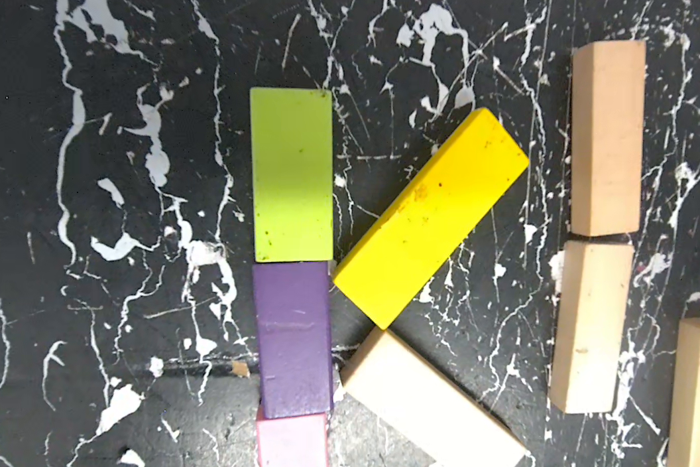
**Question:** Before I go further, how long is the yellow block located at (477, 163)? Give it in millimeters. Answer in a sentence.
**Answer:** The maximum extent of the yellow block located at (477, 163) is roughly 89 millimeters.

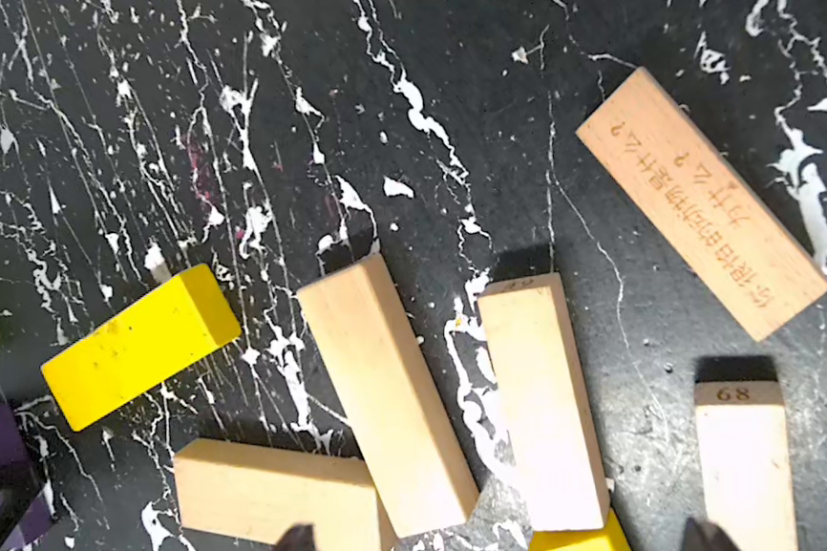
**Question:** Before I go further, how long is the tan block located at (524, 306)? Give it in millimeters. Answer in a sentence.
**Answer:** The maximum extent of the tan block located at (524, 306) is roughly 78 millimeters.

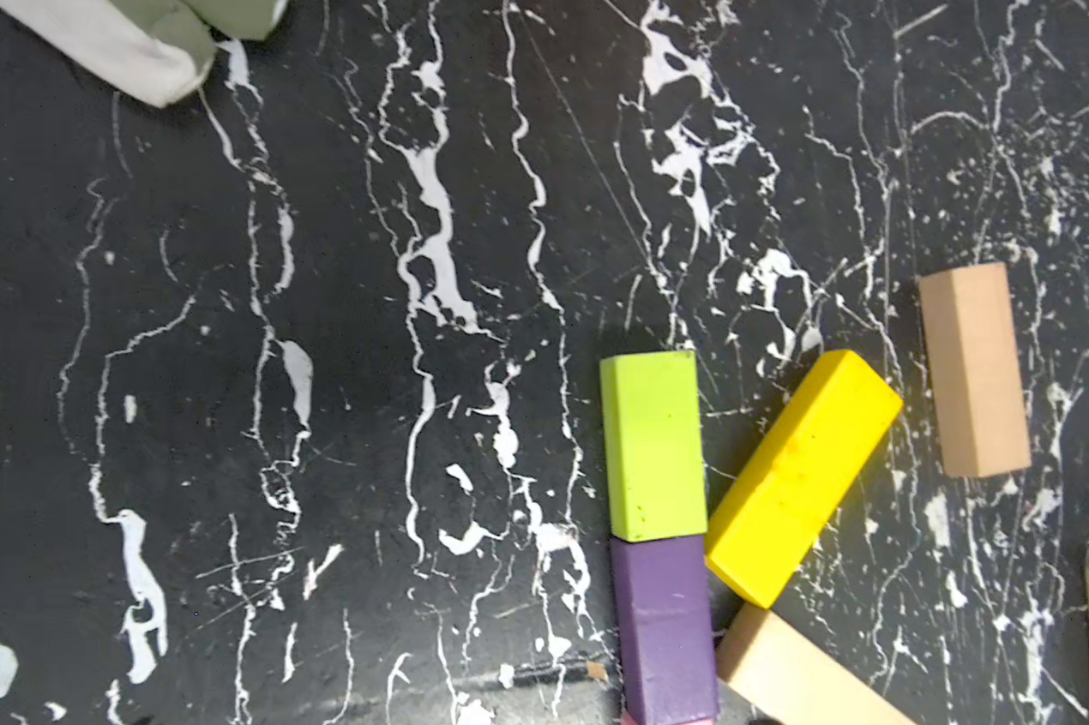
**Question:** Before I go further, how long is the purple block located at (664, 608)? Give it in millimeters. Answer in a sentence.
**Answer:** The maximum extent of the purple block located at (664, 608) is roughly 60 millimeters.

